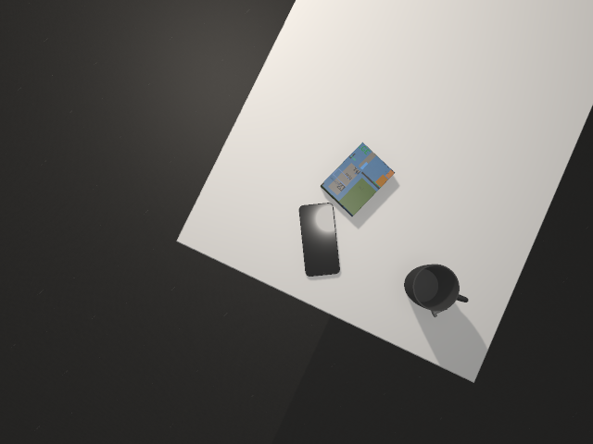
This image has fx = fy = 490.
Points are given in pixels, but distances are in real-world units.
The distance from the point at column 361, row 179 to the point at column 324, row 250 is 18 cm.
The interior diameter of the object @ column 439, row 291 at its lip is 9 cm.
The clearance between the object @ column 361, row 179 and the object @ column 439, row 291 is 17 cm.
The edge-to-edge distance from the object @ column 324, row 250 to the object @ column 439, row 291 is 14 cm.
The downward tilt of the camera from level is 85 degrees.
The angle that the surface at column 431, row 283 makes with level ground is 0 degrees.
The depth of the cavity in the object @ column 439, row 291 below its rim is 11 cm.
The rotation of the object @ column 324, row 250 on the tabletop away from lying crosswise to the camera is 84 degrees.
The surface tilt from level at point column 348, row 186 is 0 degrees.
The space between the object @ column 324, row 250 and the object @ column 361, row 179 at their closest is 1 cm.
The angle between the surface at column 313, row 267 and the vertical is 90 degrees.
